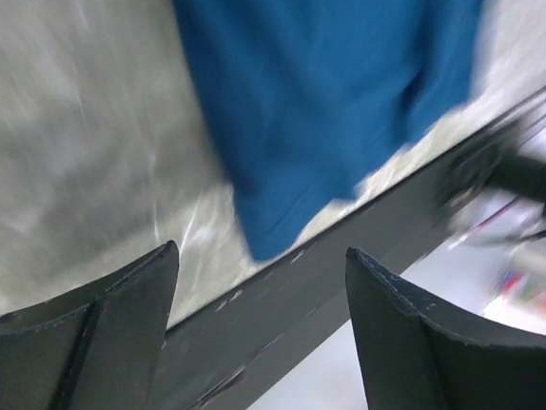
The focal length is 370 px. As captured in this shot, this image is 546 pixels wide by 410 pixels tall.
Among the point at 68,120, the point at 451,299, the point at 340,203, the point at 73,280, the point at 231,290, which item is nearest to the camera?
the point at 68,120

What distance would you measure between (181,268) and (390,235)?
0.715 feet

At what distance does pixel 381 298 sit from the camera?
0.323 ft

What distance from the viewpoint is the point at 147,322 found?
115 mm

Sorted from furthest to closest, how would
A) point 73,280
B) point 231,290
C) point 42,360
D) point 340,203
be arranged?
point 340,203 → point 231,290 → point 73,280 → point 42,360

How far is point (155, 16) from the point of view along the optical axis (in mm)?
141

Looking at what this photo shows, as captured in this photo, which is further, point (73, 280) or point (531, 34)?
point (531, 34)

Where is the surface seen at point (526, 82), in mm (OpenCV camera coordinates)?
(304, -147, 442)

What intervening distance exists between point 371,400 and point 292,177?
0.130m

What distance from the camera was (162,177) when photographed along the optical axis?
0.169 m

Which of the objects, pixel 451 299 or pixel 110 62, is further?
pixel 451 299

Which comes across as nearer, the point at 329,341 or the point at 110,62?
the point at 110,62

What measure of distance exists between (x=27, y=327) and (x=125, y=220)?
10.2 cm

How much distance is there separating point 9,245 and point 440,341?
0.485ft

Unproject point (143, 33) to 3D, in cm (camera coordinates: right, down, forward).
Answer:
(-4.9, -6.5, 14.1)

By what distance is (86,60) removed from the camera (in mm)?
131

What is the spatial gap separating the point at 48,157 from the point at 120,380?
8.6cm

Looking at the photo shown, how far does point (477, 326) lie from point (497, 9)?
1.143ft

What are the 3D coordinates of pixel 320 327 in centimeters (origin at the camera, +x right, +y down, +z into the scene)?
(4.1, 10.6, 31.9)

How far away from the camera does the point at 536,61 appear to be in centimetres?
43.5

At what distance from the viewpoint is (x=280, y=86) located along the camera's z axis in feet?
0.571

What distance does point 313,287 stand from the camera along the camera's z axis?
0.289 metres

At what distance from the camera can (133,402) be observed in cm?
10.5
